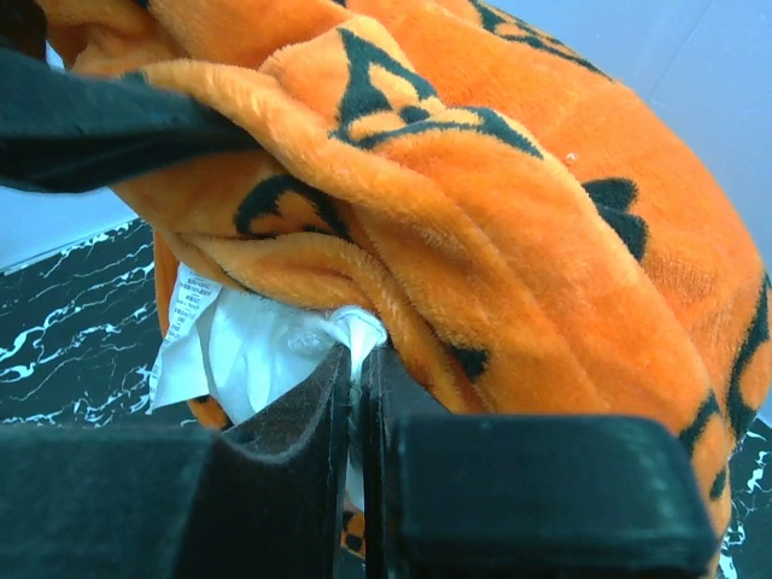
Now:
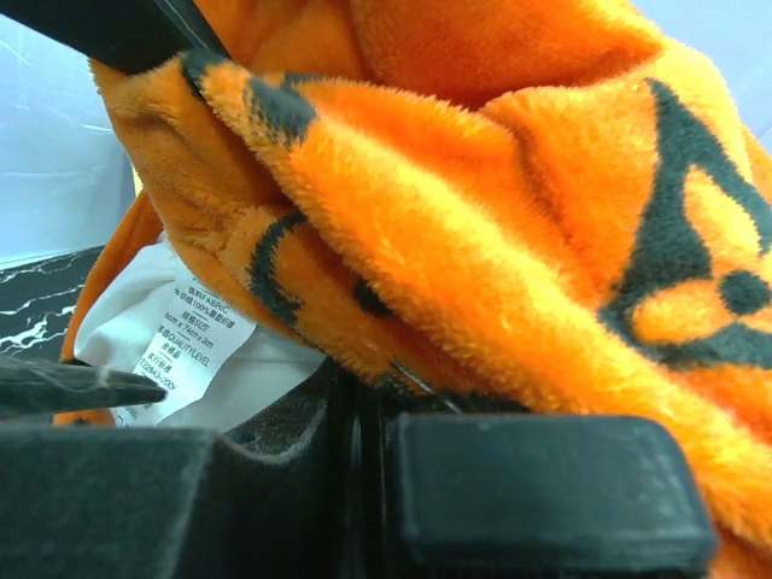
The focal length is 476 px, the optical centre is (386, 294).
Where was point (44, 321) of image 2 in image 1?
hidden
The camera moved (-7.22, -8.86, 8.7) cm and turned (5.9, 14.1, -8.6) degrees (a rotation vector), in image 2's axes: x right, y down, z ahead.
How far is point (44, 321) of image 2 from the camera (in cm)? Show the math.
Same point in image 1: hidden, so can't triangulate
Estimated depth ≈ 49.7 cm
